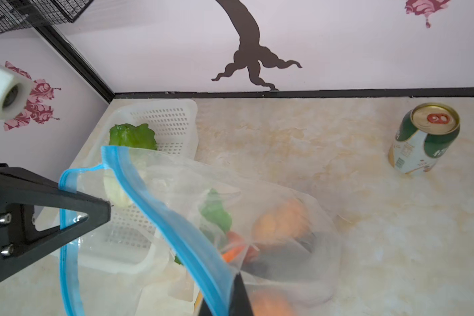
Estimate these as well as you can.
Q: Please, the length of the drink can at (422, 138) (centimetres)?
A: close to 11 centimetres
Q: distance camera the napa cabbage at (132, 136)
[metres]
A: Maybe 0.52 metres.
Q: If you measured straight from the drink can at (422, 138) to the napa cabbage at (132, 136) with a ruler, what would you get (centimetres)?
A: 53 centimetres or so.
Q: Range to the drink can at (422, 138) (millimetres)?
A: Around 320 millimetres.
